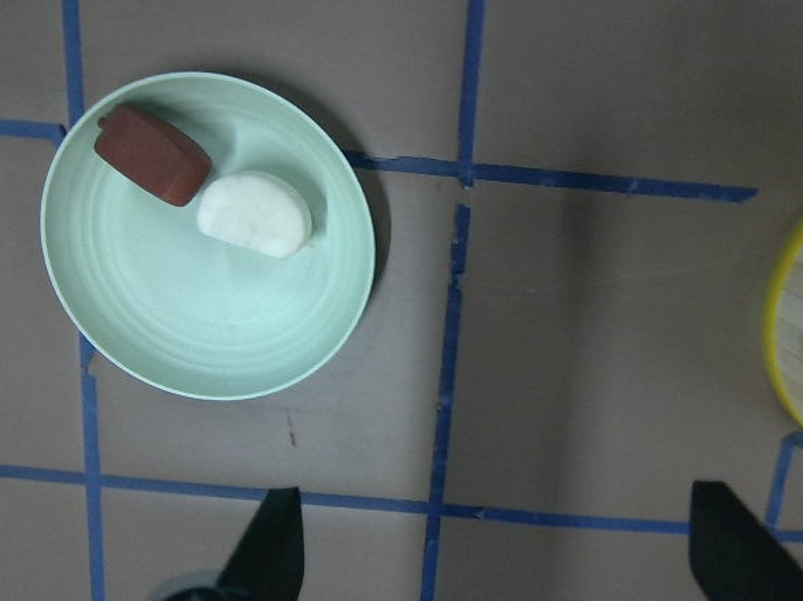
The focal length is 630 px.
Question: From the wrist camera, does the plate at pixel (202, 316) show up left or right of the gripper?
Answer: Left.

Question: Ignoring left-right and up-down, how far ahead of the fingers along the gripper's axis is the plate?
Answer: 25.5 centimetres.

